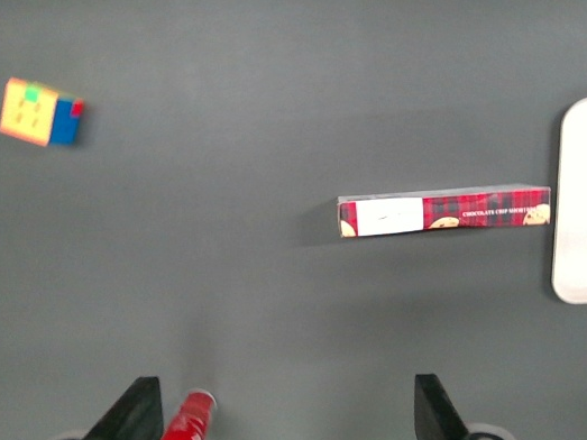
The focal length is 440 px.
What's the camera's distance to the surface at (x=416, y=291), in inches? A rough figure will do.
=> Its depth is about 23 in.
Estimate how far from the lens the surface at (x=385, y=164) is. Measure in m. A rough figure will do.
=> The surface at (x=385, y=164) sits about 0.55 m away.
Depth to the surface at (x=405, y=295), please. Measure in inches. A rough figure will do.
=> It's 23 in away.
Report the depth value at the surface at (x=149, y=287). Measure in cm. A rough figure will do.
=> 59 cm or so.
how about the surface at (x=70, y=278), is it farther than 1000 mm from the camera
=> nope
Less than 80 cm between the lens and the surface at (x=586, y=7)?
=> yep
